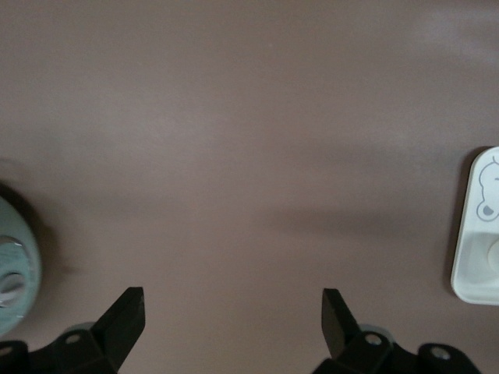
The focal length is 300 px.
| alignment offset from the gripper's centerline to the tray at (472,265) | Right by 13 in, then down by 3 in |
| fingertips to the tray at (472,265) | 17 in |
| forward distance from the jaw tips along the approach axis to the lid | 8 in |
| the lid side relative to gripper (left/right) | Left |
